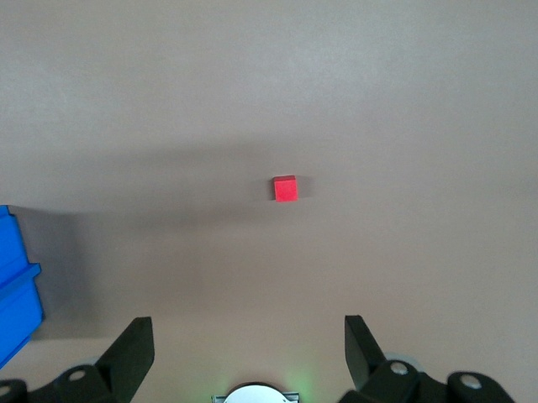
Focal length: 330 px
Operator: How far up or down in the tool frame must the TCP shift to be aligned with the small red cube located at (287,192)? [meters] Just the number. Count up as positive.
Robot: 0.034
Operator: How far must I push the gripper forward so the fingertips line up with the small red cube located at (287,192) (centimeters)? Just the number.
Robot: 36.9
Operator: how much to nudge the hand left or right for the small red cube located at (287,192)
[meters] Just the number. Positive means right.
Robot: 0.041
